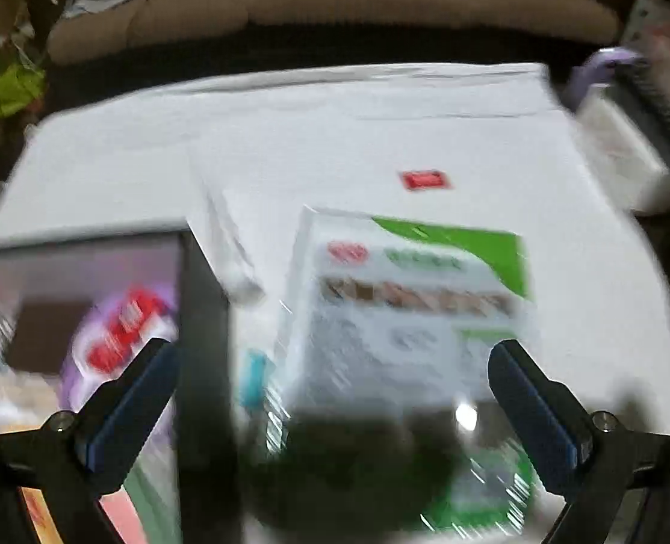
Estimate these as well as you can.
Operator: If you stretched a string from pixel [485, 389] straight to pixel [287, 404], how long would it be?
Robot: 16 centimeters
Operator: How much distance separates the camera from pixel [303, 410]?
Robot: 28 centimeters
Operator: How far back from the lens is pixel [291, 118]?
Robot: 45 centimeters
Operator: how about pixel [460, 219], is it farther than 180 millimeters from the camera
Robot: yes
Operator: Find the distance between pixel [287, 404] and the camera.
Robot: 28 centimeters
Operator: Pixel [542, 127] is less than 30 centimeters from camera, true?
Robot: no
